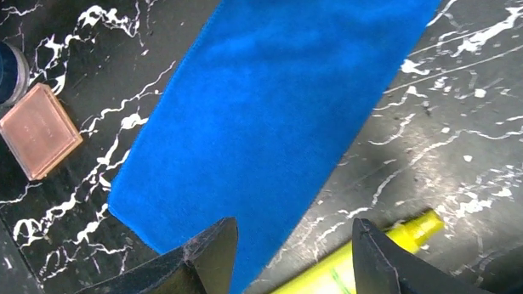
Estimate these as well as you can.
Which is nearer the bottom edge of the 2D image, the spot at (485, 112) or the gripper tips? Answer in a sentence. The gripper tips are closer to the bottom edge than the spot at (485, 112).
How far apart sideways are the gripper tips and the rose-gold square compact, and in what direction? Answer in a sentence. The lateral offset of the rose-gold square compact from the gripper fingertips is 9.9 inches left.
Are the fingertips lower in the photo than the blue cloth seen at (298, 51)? Yes.
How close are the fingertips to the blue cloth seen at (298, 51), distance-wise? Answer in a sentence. The separation between the fingertips and the blue cloth measures 7.1 inches.
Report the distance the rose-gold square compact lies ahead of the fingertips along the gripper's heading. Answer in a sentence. The gripper's remaining advance to be level with the rose-gold square compact is 7.2 inches.
